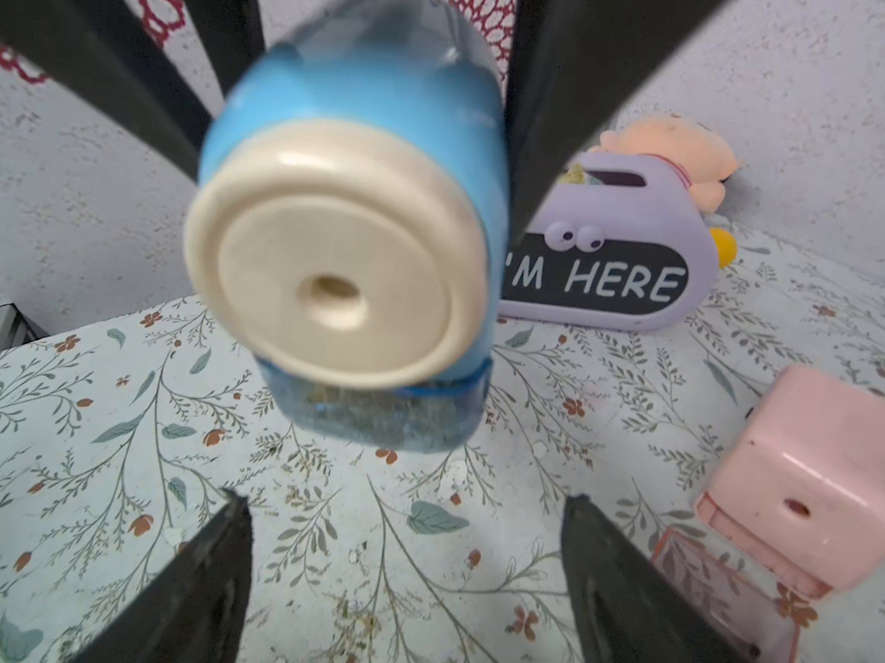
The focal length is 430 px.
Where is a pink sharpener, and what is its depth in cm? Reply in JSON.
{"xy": [813, 496], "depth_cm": 16.5}
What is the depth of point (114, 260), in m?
0.42
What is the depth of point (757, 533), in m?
0.19
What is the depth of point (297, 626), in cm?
19.6
